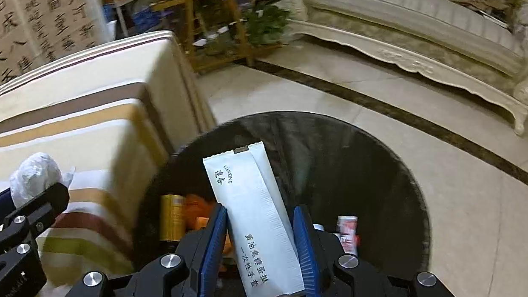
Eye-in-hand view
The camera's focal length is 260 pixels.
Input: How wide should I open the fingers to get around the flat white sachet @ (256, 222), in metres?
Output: 0.027
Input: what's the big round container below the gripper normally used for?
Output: It's a bin, normally used for collecting trash.
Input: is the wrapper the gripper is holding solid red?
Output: No, the wrapper is white with dark printed characters.
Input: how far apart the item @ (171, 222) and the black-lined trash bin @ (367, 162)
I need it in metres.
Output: 0.216
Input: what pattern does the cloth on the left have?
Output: It has stripes in brown, tan and other colours on a cream background.
